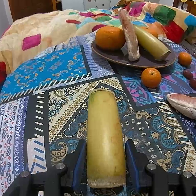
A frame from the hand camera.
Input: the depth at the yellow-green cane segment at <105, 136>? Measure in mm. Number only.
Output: 99
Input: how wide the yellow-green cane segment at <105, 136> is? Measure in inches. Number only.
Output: 1.3
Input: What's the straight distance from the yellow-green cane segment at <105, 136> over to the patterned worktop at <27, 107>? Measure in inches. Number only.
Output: 5.8
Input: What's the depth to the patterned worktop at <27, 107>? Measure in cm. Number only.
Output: 16.8
